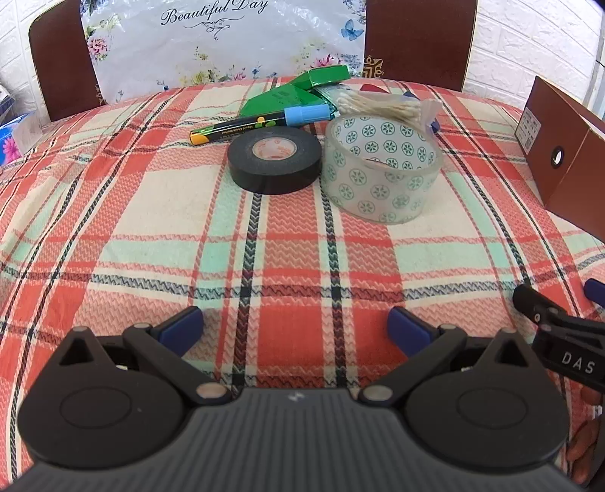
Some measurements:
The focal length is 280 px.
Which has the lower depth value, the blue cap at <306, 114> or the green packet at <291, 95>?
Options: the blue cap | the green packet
the blue cap
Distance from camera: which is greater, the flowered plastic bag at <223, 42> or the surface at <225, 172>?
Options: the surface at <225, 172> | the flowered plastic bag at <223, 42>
the flowered plastic bag at <223, 42>
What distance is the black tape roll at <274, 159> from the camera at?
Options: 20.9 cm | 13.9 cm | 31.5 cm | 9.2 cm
20.9 cm
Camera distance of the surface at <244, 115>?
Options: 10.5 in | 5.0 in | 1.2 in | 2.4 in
10.5 in
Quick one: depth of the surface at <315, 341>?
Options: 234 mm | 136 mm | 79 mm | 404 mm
136 mm
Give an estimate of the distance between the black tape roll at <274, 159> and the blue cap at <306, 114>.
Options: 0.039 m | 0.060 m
0.060 m
